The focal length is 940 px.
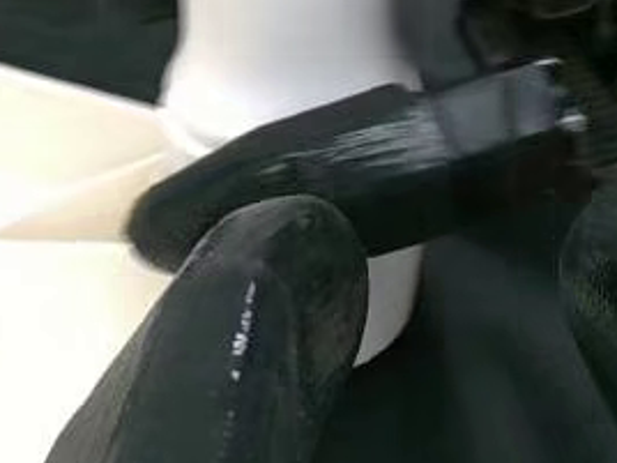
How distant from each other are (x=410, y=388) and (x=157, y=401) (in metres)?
0.166

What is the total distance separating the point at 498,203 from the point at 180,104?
6.4cm

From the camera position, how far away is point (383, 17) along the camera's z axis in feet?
0.532

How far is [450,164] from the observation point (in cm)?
13.1

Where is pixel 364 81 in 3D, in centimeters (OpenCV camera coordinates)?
(1.0, -2.6, 16.4)

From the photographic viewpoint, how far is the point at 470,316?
0.789 feet

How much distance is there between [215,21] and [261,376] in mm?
104

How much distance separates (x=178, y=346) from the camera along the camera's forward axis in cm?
6.9

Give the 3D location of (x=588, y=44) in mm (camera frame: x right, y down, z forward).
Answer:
(46, -31, 150)

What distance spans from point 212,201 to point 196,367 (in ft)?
0.245

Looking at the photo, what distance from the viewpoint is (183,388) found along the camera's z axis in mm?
65

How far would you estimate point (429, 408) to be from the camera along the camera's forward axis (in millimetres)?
220

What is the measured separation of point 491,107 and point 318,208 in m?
0.048

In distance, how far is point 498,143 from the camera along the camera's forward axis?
13.2 cm

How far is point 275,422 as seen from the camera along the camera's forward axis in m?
0.064

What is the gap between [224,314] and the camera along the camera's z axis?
0.070 m

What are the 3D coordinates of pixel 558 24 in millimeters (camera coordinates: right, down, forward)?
(41, -34, 148)
